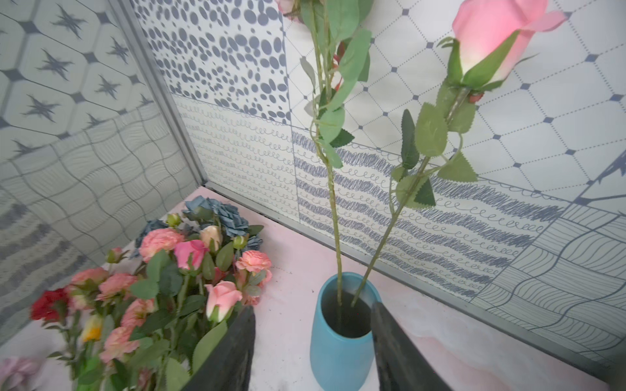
- How far are the fingers' ends from the blue vase seen at column 342, row 357? Measure in inches. A rough figure will do. Tell me briefly.
- Estimated at 7 in.
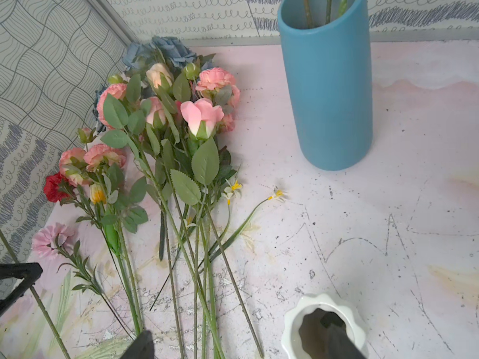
- How far are the fingers' ends from the blue vase seen at column 326, row 53? Measure in inches. A rough figure will do. Tell me briefly.
- Estimated at 9 in.
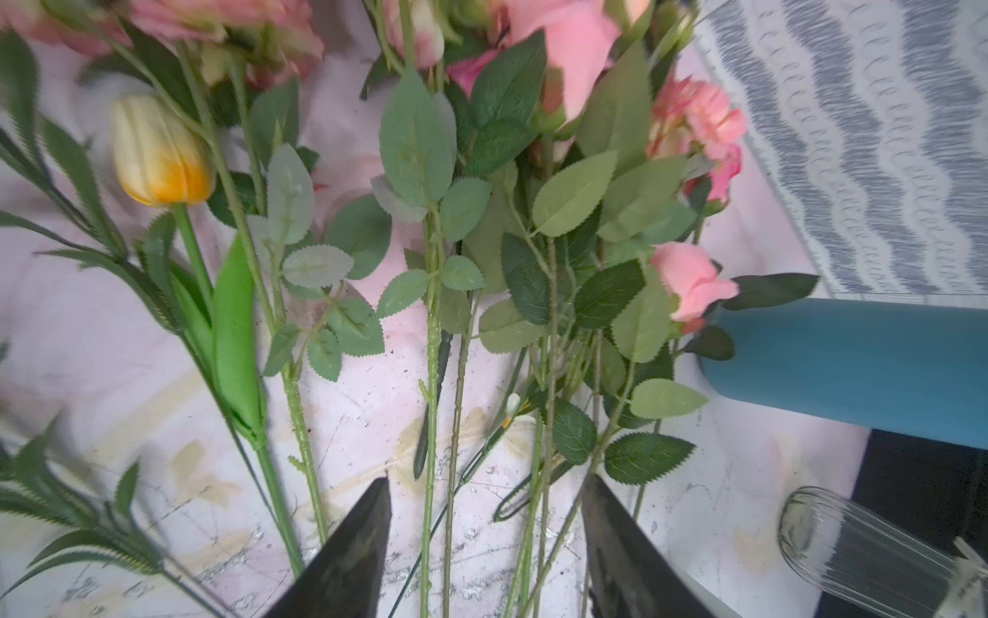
- How far are the fingers' ends from the yellow tulip seen at column 166, row 172? Measure in inches. A rough figure will do. Tell me briefly.
- Estimated at 7 in.
